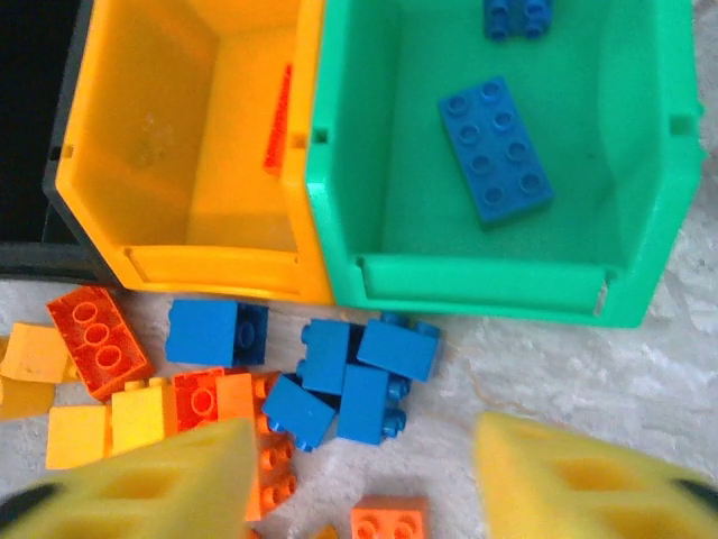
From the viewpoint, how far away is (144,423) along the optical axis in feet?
0.710

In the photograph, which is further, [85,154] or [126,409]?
[126,409]

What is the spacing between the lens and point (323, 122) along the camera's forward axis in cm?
15.7

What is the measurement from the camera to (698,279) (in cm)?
18.4

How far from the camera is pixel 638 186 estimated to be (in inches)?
5.58

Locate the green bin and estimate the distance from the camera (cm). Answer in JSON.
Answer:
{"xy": [482, 281], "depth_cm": 16.9}

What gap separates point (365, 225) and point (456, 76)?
0.328 ft

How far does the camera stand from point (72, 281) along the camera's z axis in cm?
24.4

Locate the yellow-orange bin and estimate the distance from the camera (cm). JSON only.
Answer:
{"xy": [190, 264], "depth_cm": 21.0}

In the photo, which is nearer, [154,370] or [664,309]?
[664,309]

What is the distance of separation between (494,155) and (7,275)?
0.285m

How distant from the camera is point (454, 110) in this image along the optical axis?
20.2 centimetres

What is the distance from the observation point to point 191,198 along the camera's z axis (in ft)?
0.860

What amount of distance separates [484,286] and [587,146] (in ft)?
0.301

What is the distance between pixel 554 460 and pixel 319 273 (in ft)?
0.425

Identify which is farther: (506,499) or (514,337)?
(514,337)

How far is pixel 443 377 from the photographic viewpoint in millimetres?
208

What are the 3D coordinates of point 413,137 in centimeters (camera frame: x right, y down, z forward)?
(2.8, -6.9, 22.8)

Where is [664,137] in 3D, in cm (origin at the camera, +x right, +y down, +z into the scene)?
(8.8, -3.8, 12.5)
